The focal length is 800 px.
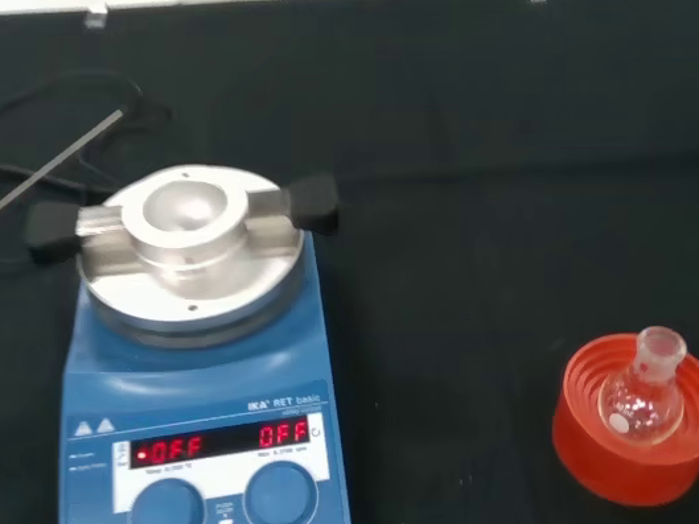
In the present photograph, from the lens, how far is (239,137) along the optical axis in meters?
0.758

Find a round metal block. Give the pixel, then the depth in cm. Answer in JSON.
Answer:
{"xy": [190, 248], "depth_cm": 49.5}

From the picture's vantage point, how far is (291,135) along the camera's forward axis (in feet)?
2.491

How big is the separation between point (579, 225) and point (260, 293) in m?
0.291

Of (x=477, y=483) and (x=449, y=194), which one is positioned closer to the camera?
(x=477, y=483)

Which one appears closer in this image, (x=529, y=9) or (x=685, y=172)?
(x=685, y=172)

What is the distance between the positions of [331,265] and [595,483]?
25.8 cm

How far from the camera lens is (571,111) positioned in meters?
0.771

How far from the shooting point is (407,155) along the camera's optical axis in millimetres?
733

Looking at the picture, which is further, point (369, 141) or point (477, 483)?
point (369, 141)

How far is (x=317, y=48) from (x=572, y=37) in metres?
0.274

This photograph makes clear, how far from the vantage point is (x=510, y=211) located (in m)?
0.675

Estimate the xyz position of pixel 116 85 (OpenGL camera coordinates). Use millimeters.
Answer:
(-232, 177, -824)

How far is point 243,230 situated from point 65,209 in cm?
11.4

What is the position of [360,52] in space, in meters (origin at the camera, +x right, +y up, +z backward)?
(0.011, 0.223, -0.858)

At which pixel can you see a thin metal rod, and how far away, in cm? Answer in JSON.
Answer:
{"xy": [35, 178], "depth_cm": 71.9}

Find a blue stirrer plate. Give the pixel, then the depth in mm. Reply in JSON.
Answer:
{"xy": [197, 400], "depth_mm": 493}

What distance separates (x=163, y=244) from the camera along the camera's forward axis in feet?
1.623

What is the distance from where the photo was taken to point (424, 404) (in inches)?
21.28

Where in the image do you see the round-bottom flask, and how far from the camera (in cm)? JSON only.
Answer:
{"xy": [642, 397], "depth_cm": 47.3}

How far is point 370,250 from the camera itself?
64.7cm
